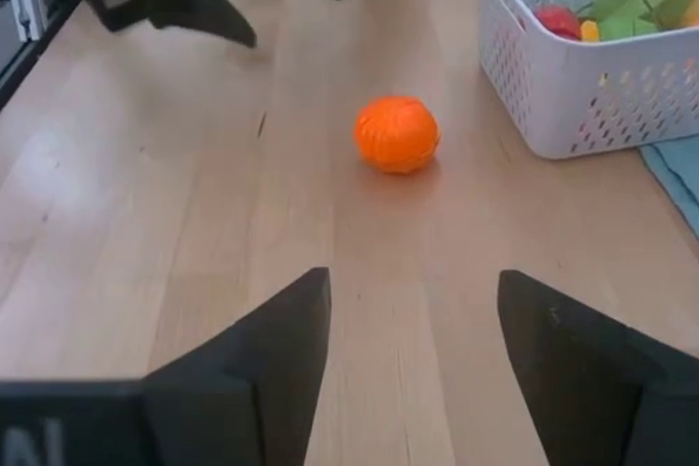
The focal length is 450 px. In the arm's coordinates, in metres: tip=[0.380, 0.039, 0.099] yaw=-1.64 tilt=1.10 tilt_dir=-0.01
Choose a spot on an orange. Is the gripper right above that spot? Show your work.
Orange: pixel (395, 128)
Going straight down, the gripper lands at: (430, 433)
Error right in the image ≈ -0.008 m
Error up in the image ≈ 0.158 m
Image right, in the arm's axes = (cos(yaw), sin(yaw)) = (cos(-1.64), sin(-1.64)) = (-0.069, -0.998)
Image up, in the arm's axes = (-sin(yaw), cos(yaw)) = (0.998, -0.069)
Move = error right × image right + error up × image up = -0.008 × (-0.069, -0.998) + 0.158 × (0.998, -0.069) = (0.158, -0.003) m
Target = tip + move = (0.380, 0.039) + (0.158, -0.003) = (0.538, 0.036) m
Distance to move = √(0.158² + (-0.003)²) = 0.158 m
Lined up (within 0.02 m)? 0.158 ≥ 0.02, so no
